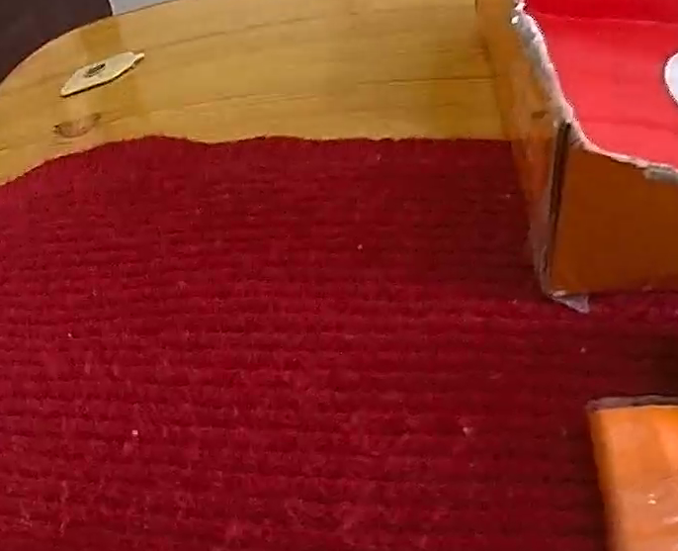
point 460,23 depth from viewpoint: 29.7 cm.
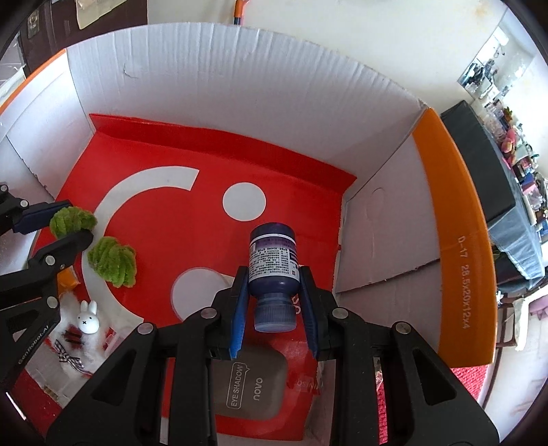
point 177,140 depth from viewpoint: 16.1 cm.
